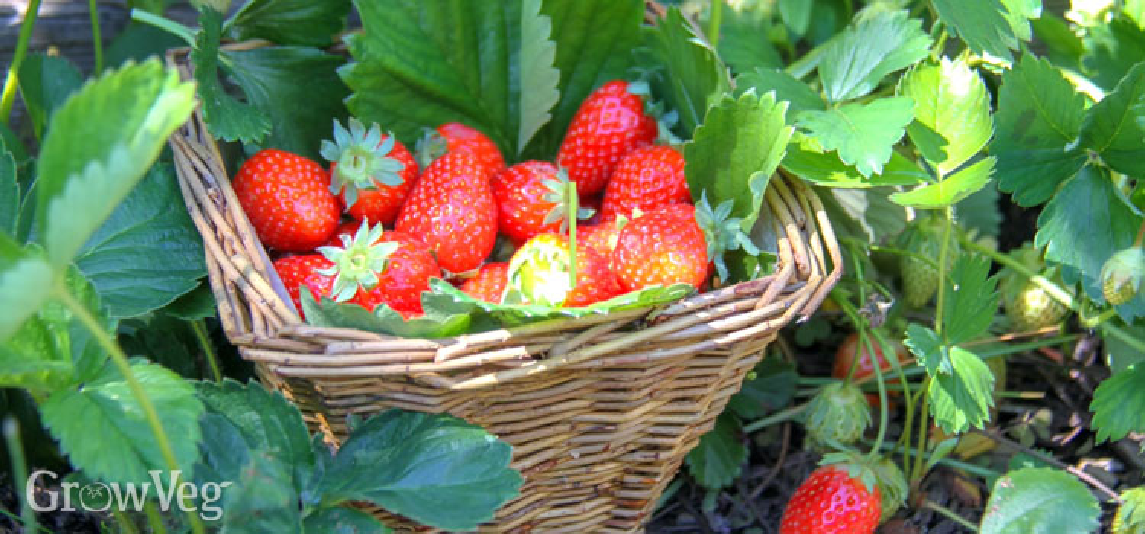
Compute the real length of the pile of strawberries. 14.9 centimetres
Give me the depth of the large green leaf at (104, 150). 39.6 centimetres
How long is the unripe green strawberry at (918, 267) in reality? 3.6 centimetres
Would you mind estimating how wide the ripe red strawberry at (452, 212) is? 3.3 centimetres
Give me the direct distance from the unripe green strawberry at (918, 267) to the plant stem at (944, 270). 8.2 centimetres
